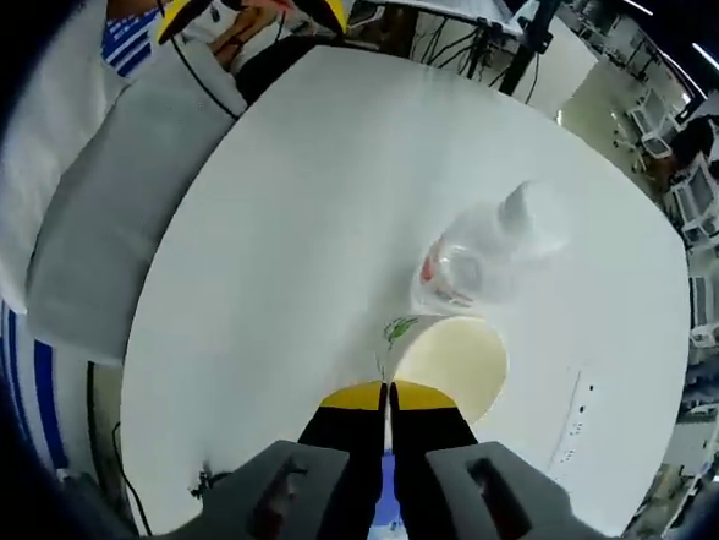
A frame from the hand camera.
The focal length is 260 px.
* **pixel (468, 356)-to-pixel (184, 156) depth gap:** 157 mm
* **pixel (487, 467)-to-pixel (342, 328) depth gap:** 195 mm
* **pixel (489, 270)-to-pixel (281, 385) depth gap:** 105 mm
